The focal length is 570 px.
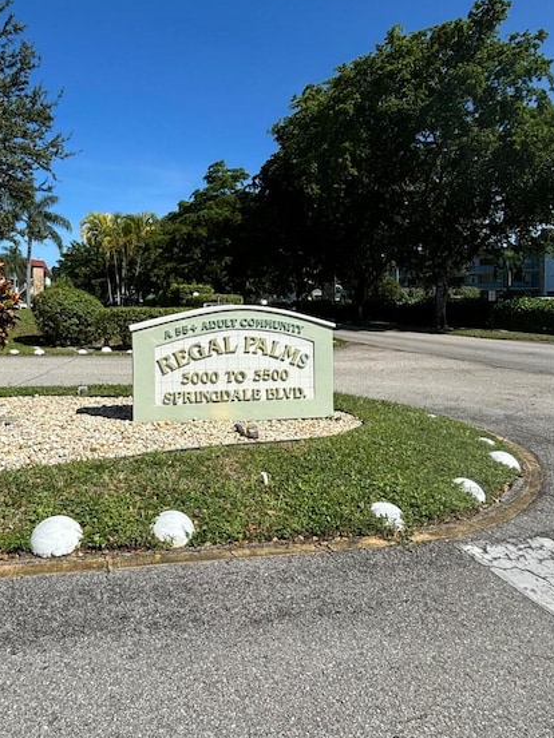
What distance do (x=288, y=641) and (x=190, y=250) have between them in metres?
34.6

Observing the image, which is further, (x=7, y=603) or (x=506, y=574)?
(x=506, y=574)

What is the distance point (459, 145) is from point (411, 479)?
23223 mm

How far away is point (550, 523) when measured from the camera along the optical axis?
13.0 ft

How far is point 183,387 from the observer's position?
577 cm

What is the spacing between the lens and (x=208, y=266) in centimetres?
3484

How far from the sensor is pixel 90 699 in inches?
82.0

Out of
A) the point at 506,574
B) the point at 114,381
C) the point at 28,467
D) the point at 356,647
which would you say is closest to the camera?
the point at 356,647

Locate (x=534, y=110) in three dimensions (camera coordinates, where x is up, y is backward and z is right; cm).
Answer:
(1118, -2467, 1099)

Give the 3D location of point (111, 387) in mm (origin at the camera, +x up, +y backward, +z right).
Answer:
(-246, -8099, -2396)

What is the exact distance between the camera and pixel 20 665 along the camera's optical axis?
7.37 feet

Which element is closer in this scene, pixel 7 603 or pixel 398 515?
pixel 7 603

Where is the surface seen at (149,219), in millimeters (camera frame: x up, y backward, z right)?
(11144, -40985, -9535)

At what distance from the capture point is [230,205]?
120 ft

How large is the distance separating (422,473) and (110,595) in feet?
8.24

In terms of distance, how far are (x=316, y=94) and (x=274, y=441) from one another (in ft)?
99.2

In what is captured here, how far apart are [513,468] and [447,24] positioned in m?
25.9

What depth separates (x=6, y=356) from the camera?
12223mm

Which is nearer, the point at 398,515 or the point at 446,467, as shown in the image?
the point at 398,515

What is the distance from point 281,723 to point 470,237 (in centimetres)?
2772

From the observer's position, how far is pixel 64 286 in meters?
14.9

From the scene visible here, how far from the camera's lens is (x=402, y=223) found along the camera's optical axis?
93.0ft

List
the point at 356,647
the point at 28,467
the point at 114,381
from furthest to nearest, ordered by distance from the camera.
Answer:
the point at 114,381 > the point at 28,467 > the point at 356,647
